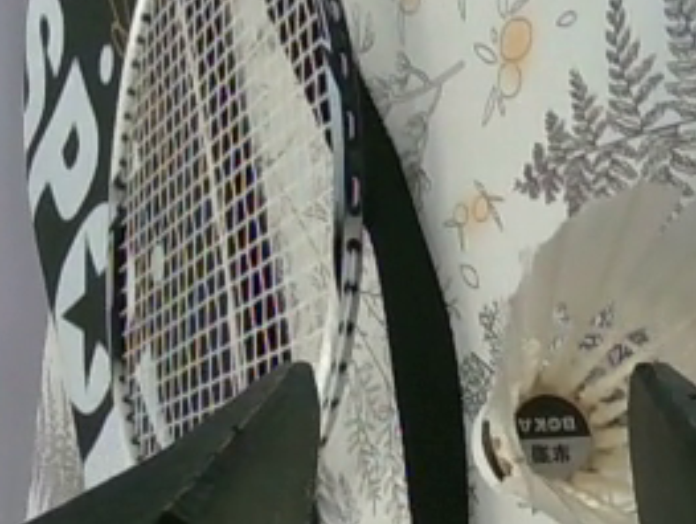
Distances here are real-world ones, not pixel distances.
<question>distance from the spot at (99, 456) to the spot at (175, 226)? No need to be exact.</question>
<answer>Approximately 138 mm</answer>
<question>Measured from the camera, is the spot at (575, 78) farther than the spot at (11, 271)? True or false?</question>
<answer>False</answer>
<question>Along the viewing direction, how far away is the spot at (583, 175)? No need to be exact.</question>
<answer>Approximately 231 mm</answer>
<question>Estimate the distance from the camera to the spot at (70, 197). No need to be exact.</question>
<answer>Approximately 558 mm</answer>
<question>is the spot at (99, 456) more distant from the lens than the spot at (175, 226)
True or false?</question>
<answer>True</answer>
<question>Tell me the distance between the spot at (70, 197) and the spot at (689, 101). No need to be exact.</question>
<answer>Approximately 413 mm</answer>
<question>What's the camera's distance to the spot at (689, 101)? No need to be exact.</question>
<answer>Approximately 204 mm</answer>
